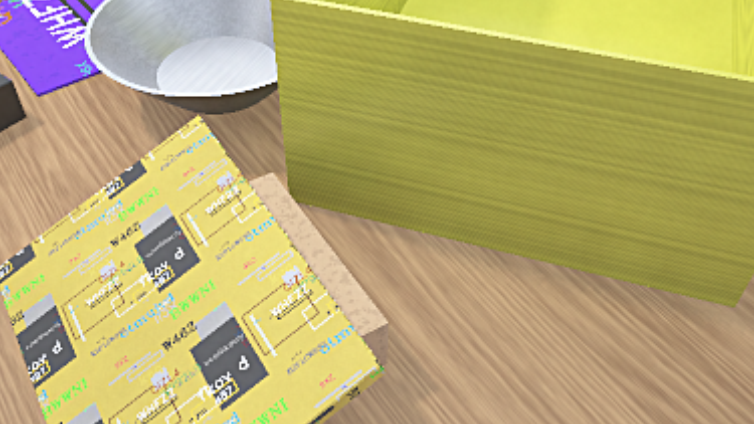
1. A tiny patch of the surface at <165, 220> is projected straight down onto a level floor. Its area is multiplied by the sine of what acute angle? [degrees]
Around 67 deg
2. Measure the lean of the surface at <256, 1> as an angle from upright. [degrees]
Around 43 deg
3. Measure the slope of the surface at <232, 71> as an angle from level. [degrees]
Around 0 deg
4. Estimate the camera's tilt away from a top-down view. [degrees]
Around 45 deg
